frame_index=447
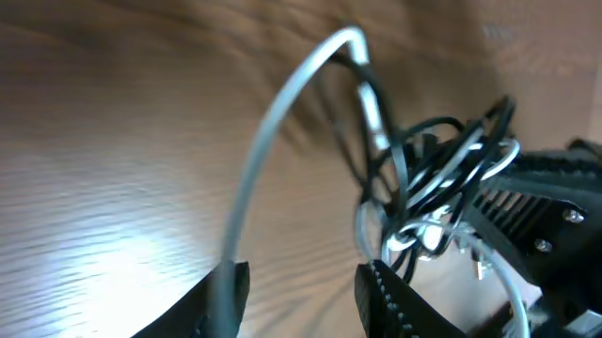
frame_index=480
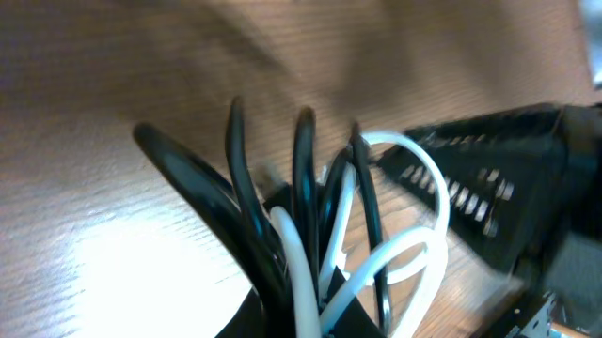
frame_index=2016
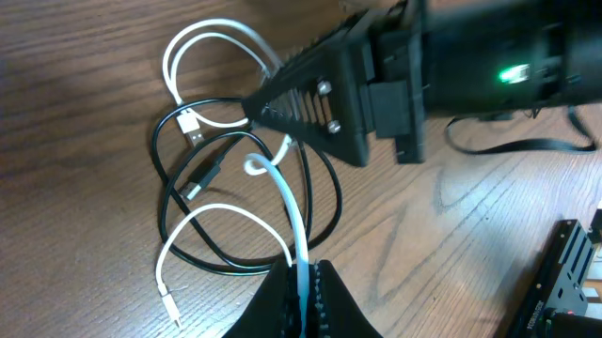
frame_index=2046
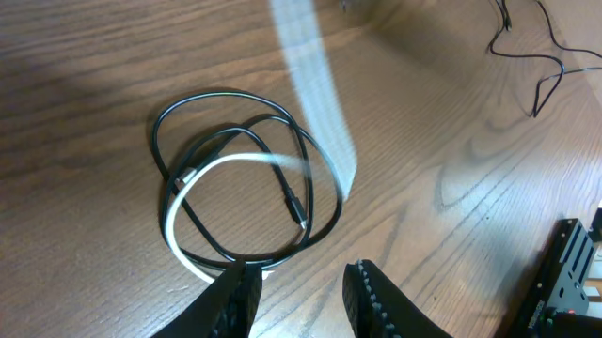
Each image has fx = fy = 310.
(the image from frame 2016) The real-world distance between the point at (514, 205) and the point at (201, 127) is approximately 431 millimetres.
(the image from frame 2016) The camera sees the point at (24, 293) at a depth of 178 millimetres.
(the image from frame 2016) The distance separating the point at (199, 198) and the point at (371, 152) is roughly 183 millimetres.
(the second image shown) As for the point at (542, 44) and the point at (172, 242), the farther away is the point at (542, 44).
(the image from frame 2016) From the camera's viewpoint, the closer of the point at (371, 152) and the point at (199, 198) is the point at (199, 198).
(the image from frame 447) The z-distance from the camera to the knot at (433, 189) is 161 millimetres.
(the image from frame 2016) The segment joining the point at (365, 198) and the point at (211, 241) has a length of 156 millimetres.
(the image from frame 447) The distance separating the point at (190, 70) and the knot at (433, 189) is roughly 146 millimetres.
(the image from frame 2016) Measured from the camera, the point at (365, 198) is 309 millimetres away.
